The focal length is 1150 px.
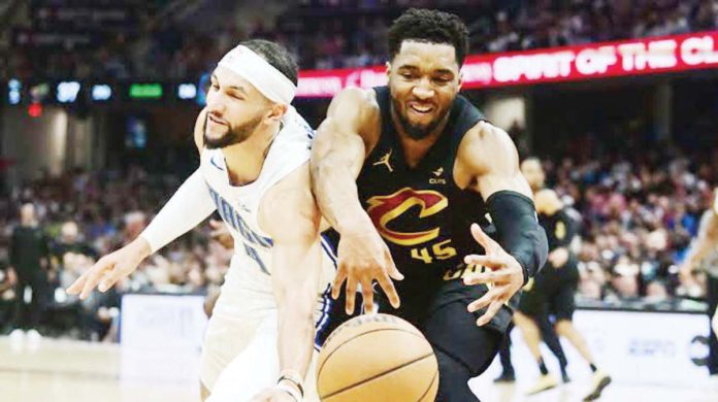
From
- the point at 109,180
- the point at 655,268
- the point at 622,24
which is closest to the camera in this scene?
the point at 655,268

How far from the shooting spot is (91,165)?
24.7m

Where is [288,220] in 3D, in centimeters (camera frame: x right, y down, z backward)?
(-23, 6, -376)

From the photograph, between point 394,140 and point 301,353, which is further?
point 394,140

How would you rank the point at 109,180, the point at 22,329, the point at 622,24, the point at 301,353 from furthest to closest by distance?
1. the point at 109,180
2. the point at 622,24
3. the point at 22,329
4. the point at 301,353

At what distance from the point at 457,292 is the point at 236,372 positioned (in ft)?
2.77

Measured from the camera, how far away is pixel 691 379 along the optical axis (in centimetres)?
953

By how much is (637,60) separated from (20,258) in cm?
853

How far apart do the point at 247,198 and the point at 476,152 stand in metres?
0.82

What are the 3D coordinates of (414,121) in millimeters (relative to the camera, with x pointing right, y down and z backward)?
(189, -274, -3949)

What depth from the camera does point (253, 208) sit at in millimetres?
4074

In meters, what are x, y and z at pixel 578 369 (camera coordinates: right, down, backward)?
(1.96, 1.51, -10.32)

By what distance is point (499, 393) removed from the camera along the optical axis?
884cm

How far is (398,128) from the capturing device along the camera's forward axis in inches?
161

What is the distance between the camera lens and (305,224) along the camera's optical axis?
3.75 meters

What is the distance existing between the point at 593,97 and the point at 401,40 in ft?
56.3

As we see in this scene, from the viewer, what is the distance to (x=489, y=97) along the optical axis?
1941cm

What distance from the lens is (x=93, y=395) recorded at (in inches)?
340

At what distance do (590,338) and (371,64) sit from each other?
390 inches

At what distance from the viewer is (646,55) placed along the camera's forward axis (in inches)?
617

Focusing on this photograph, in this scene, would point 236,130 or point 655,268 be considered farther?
point 655,268

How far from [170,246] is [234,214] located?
15.4 metres

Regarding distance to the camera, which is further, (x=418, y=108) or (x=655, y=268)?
(x=655, y=268)
